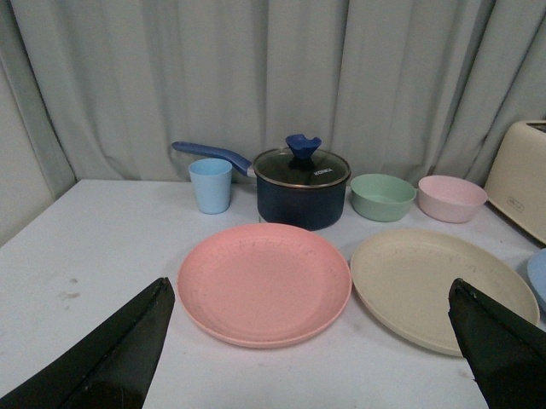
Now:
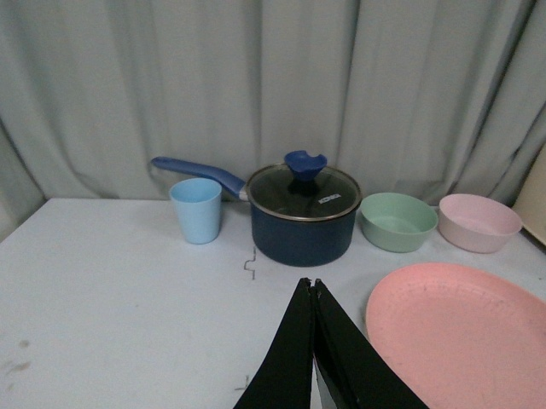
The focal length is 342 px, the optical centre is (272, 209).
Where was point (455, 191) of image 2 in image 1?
[433, 173]
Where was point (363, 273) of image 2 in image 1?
[351, 236]
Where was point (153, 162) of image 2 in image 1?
[173, 145]
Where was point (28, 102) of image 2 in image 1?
[72, 93]
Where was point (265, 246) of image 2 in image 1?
[269, 213]
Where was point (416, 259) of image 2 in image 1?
[397, 227]
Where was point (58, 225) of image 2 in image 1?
[90, 199]
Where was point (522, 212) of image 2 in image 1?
[489, 189]
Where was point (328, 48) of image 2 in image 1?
[321, 48]
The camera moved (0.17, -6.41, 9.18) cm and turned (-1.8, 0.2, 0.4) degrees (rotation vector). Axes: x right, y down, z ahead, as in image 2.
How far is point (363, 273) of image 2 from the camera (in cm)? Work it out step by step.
Same point in image 1: (351, 236)
Lens distortion: small
Without the rotation = (351, 236) rotated by (1.8, -0.2, -0.4) degrees = (350, 225)
Parallax in y = 225 - 273 = -48 px
Pixels from centre = 225 - 209 = 16 px
Depth = (focal length × move down - pixels from centre × move ahead) / parallax = (342 × (-6.41) - 16 × 9.18) / (-48) = (-2192.22 - 146.88) / (-48) = -2339.1 / (-48) = 48.7 cm
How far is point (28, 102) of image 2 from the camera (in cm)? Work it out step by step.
Same point in image 1: (72, 93)
Lens distortion: small
Without the rotation = (72, 93) rotated by (1.8, -0.2, -0.4) degrees = (67, 82)
Parallax in x = 67 - 28 = 39 px
Pixels from centre = 67 - 272 = -205 px
Depth = (focal length × move right - pixels from centre × move ahead) / parallax = (342 × 0.17 - (-205) × 9.18) / 39 = (58.14 - (-1881.9)) / 39 = 1940.04 / 39 = 49.7 cm
